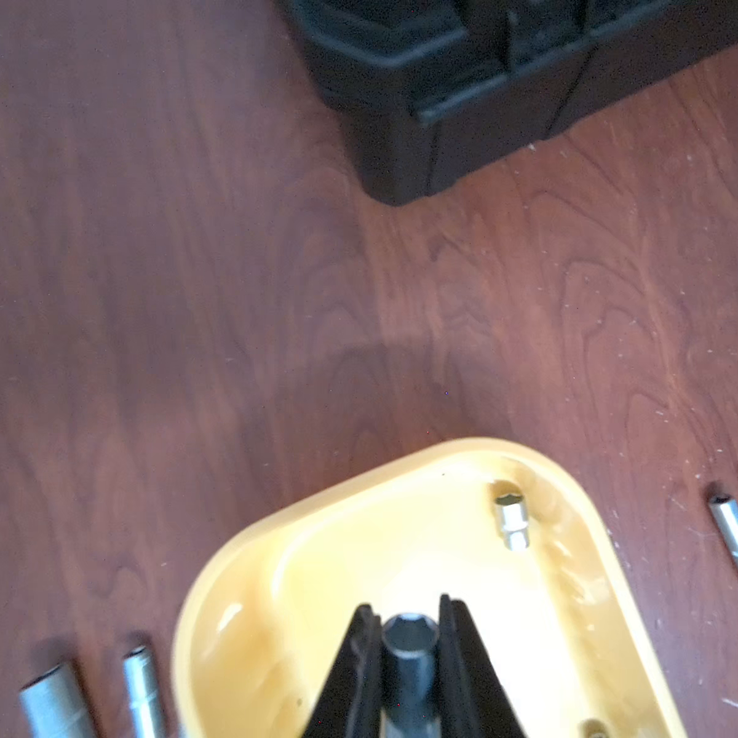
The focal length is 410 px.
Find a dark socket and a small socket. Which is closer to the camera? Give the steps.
Dark socket: at (405, 655), depth: about 7.5 cm
Small socket: at (510, 520), depth: about 21.0 cm
Compare the depths: 7.5 < 21.0
Answer: dark socket
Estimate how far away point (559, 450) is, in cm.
22.2
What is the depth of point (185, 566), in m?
0.213
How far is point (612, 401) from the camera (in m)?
0.224
